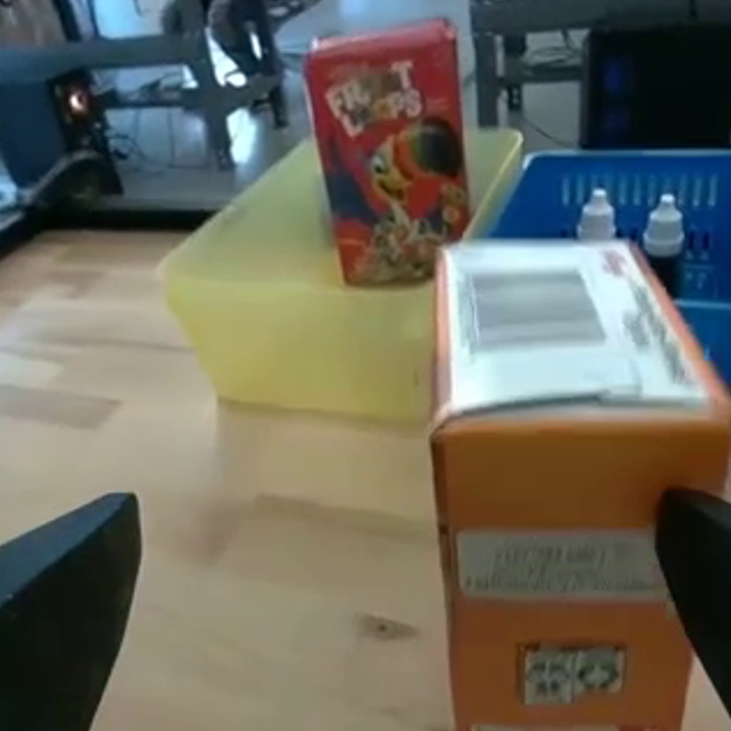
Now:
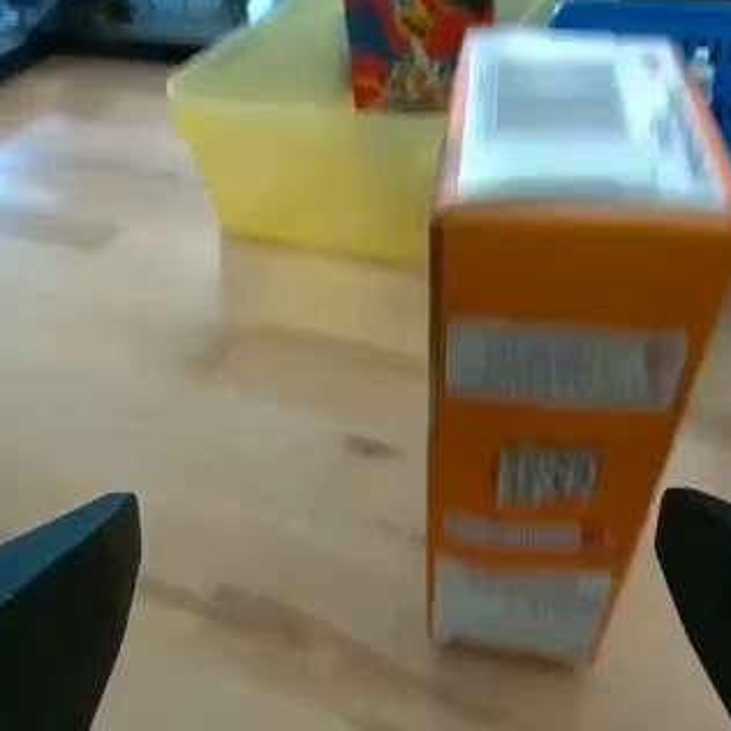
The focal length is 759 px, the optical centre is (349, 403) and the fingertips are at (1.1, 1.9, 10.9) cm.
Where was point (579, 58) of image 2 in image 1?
[546, 267]
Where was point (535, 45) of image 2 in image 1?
[504, 255]
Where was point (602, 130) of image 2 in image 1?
[579, 337]
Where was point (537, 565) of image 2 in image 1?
out of view
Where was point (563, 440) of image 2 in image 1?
[586, 637]
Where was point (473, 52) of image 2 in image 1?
[448, 261]
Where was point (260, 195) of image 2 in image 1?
[254, 365]
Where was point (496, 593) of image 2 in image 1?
out of view
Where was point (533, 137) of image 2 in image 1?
[515, 347]
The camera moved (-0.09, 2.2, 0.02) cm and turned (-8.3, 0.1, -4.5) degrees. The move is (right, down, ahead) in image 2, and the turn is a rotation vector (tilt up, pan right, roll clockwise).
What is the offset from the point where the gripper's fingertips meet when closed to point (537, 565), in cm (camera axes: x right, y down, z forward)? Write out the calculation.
Match in image 1: out of view, so can't triangulate
Estimated depth ≈ 15.1 cm
Right of the camera = (x − centre x) × depth / focal length = (537 − 349) × 15.1 / 759 = 3.7 cm
Down from the camera = (y − centre y) × depth / focal length = (565 − 403) × 15.1 / 759 = 3.2 cm
From the fingertips = (right, down, depth) − fingertips = (3.7, 3.2, 15.1) − (1.1, 1.9, 10.9) = (2.6, 1.3, 4.2) cm
Between the fingers? no
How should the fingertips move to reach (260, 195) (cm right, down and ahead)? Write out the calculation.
Match in image 1: (254, 365)
Lens distortion: small
Without the rotation = (254, 365) rotated by (8.3, -0.1, 4.5) degrees = (259, 246)
Disparity in y = 246 − 195 = 51 px
Pixels from centre = 246 − 403 = -157 px
Depth = (focal length × move down − pixels from centre × move ahead) / disparity = (759 × 2.2 − (-157) × 0.02) / 51 = (1669.8 − (-3.14)) / 51 = 1672.94 / 51 = 32.8 cm
Right of the camera = (x − centre x) × depth / focal length = (260 − 349) × 32.8 / 759 = -3.8 cm
Down from the camera = (y − centre y) × depth / focal length = (195 − 403) × 32.8 / 759 = -9.0 cm
From the fingertips = (right, down, depth) − fingertips = (-3.8, -9.0, 32.8) − (1.1, 1.9, 10.9) = (-4.9, -10.9, 21.9) cm
Between the fingers? no
